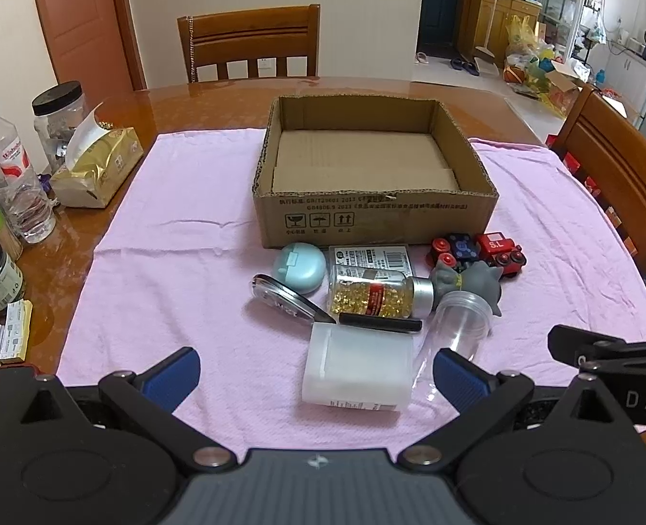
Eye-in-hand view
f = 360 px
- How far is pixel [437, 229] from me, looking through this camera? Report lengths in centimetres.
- 36.7 cm
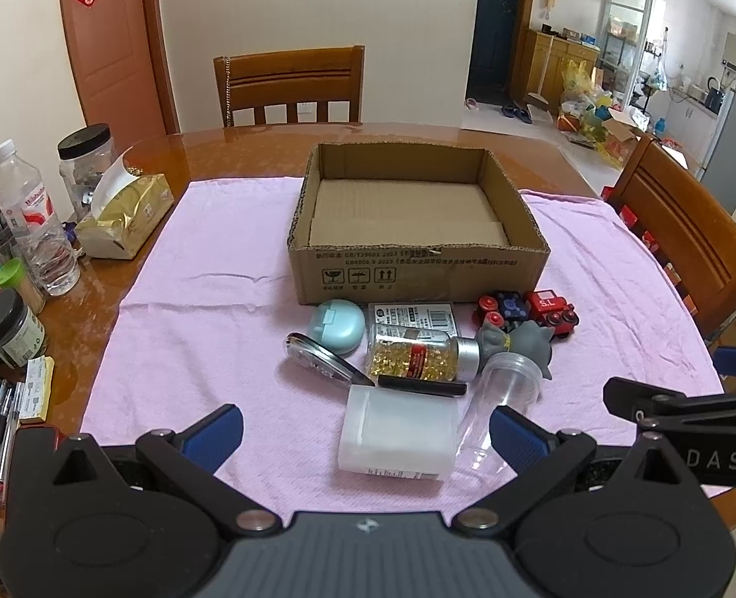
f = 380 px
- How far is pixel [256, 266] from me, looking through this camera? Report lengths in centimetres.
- 41.7 cm
